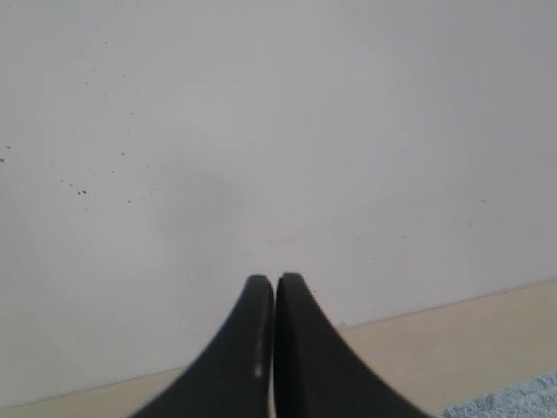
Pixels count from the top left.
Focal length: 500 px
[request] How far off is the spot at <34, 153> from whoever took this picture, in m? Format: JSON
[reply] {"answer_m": 0.718}
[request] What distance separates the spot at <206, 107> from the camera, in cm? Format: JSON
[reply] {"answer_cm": 63.8}
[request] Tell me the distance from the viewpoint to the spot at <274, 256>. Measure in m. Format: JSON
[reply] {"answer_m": 0.719}
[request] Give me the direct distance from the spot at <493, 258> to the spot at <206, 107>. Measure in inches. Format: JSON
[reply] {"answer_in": 16.1}
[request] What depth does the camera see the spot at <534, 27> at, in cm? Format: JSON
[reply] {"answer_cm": 51.3}
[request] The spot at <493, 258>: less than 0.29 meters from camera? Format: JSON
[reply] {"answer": false}
